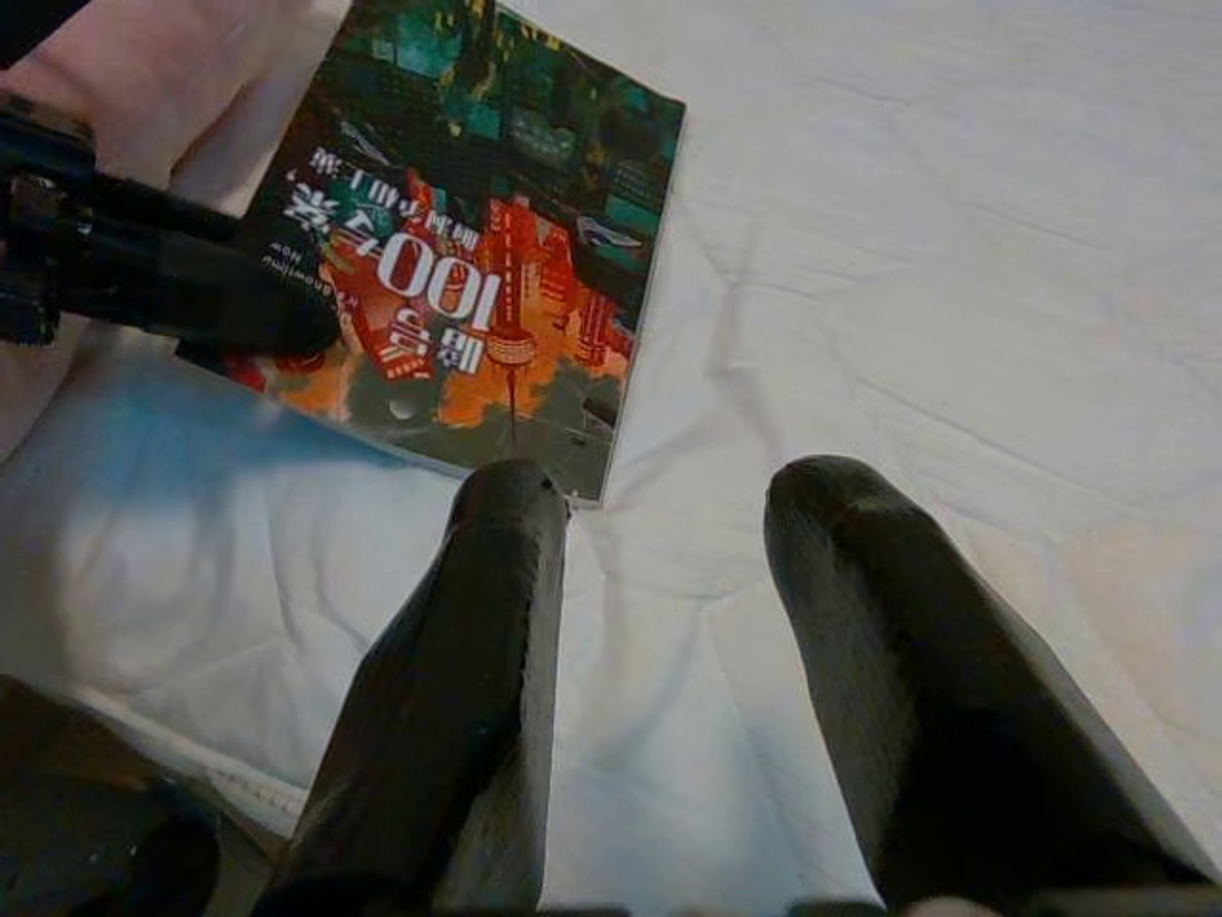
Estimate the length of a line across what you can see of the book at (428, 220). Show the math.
Physical size ≈ 13.9 cm
Opposite edges: (272, 163), (644, 301)
Size in the image = √((644 − 272)² + (301 − 163)²) = 397 px
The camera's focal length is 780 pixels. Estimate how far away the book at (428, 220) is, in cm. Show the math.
Depth = focal length × physical size ÷ size in the image = 780 × 13.9 ÷ 397 = 27.3 cm
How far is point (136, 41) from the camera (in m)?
0.28
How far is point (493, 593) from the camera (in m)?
0.07
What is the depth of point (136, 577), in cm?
27.0
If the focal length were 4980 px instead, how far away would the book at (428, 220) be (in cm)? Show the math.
Depth = focal length × physical size ÷ size in the image = 4980 × 13.9 ÷ 397 = 174.4 cm
